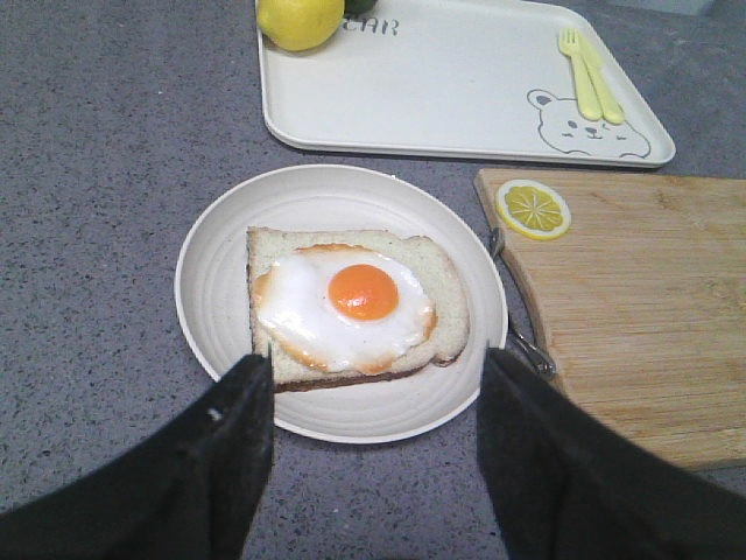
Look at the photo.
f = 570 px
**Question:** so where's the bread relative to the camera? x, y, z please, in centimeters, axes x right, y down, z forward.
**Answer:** (2.9, 0.0, 37.7)

